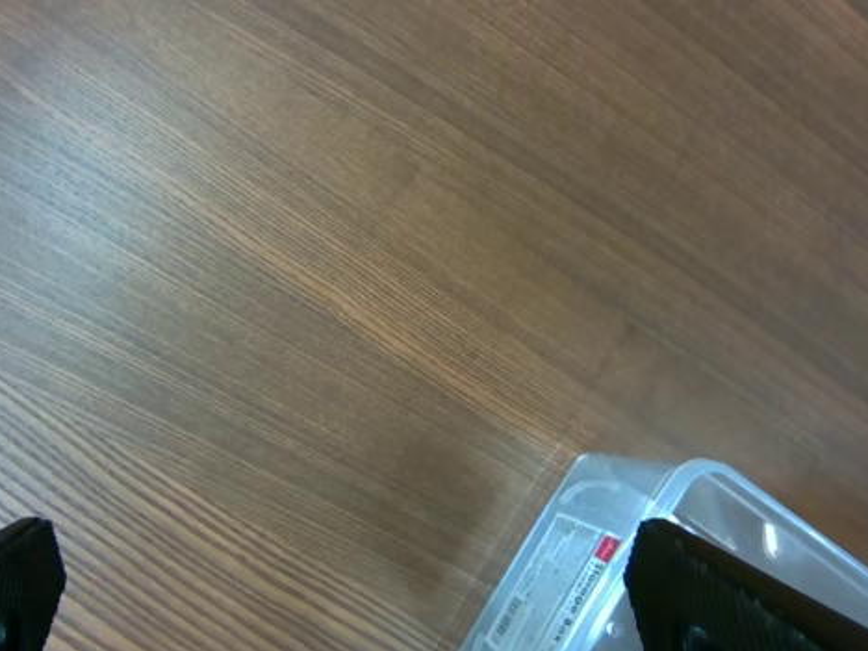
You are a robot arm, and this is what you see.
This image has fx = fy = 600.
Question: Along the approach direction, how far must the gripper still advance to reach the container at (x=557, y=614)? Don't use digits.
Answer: One hundred twenty millimetres.

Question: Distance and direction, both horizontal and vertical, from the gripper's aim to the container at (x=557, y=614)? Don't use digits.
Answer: Right ninety-six millimetres, down one hundred sixty-four millimetres.

